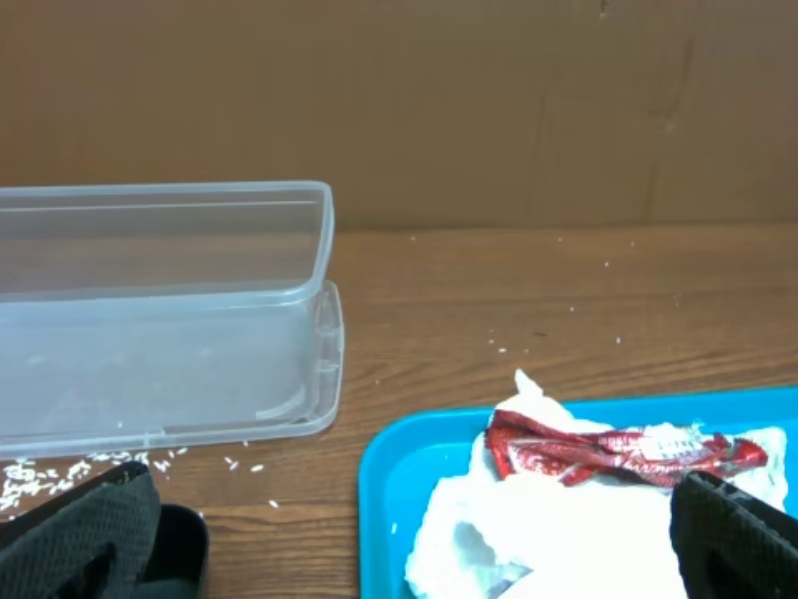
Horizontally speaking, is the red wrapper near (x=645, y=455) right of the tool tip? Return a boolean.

true

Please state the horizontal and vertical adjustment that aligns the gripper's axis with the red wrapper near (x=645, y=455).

0.120 m to the right, then 0.125 m down

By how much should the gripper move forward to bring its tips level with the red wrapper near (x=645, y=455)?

0.148 m

